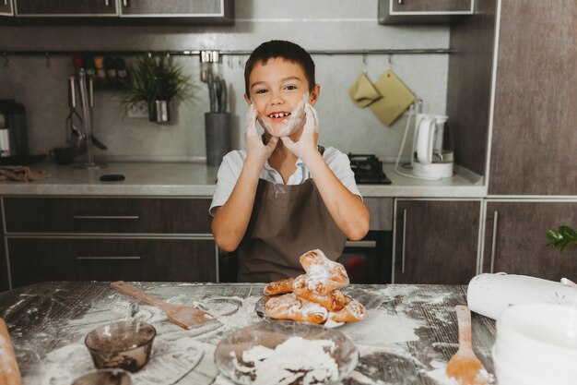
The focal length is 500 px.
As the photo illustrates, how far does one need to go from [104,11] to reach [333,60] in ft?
3.68

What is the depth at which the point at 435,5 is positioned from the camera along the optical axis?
2217 mm

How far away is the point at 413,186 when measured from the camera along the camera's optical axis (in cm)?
211

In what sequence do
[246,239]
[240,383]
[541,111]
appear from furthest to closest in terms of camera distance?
[541,111], [246,239], [240,383]

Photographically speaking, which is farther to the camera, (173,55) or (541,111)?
(173,55)

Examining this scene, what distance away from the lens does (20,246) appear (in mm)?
2191

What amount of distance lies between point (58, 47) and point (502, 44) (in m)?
2.16

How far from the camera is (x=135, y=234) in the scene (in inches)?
85.4

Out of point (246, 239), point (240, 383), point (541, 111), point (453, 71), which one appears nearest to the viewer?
point (240, 383)

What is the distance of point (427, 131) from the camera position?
224cm

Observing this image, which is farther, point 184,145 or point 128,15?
point 184,145

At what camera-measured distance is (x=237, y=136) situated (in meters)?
2.72

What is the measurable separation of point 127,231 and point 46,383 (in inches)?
57.8

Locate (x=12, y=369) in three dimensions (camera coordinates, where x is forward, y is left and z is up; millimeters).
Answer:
(700, 383, -245)

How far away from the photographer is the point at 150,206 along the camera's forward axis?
7.04 feet

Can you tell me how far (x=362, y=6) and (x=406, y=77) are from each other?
42cm

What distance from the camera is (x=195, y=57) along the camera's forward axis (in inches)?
104

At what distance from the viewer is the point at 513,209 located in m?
2.12

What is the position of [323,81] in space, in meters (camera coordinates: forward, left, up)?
(2.64, -0.18, 0.58)

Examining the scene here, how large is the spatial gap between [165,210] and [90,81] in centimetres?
85

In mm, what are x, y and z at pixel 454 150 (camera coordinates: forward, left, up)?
(2479, -817, 204)

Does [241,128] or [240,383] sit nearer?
[240,383]

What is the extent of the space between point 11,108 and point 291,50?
5.80ft
